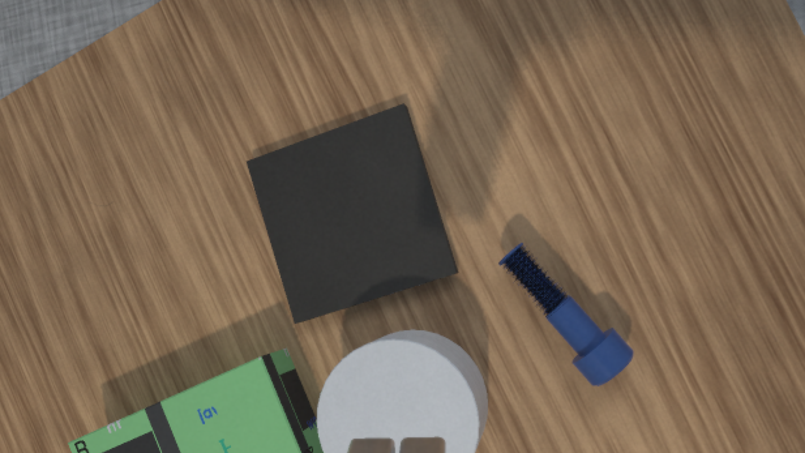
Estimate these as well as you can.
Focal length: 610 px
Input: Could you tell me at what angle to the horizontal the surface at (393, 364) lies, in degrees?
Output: 0
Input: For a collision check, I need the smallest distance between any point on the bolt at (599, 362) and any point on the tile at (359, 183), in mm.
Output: 14
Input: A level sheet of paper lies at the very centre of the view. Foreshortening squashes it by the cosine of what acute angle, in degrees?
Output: 14
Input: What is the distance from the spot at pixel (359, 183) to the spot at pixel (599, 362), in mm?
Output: 90
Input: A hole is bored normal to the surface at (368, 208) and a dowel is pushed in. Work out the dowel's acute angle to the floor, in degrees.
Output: 90
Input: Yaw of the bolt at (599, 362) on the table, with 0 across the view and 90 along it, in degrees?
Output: 49
